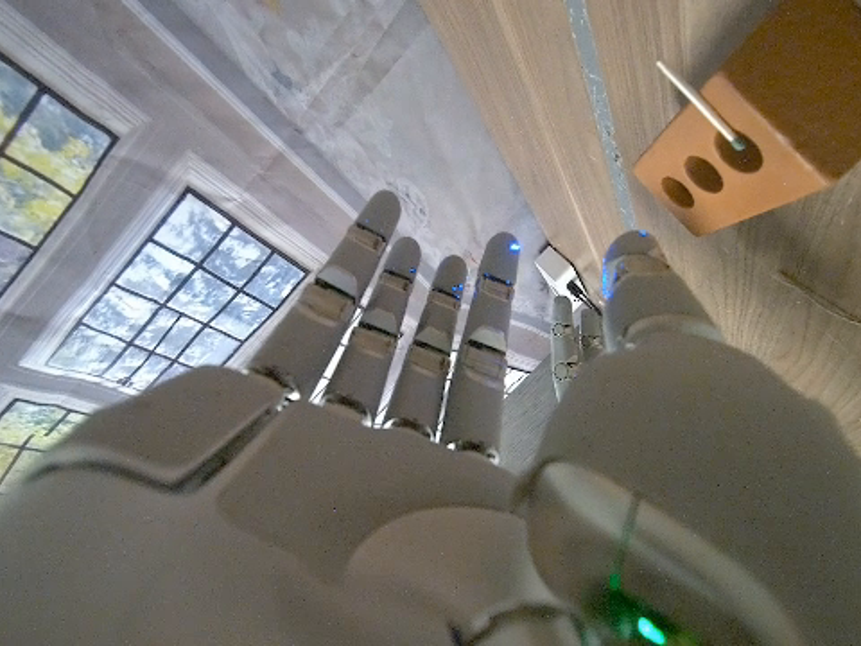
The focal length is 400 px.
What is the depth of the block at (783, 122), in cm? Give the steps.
True size: about 5.4 cm
Endpoints: (742, 43), (818, 189)
Size in the image = sqrt((818 - 742)^2 + (189 - 43)^2) = 165 px
Distance = focal length * true size / size in the image = 400 * 5.4 / 165 = 13.1 cm
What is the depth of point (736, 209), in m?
0.188
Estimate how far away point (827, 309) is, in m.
0.253
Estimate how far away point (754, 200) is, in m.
0.173
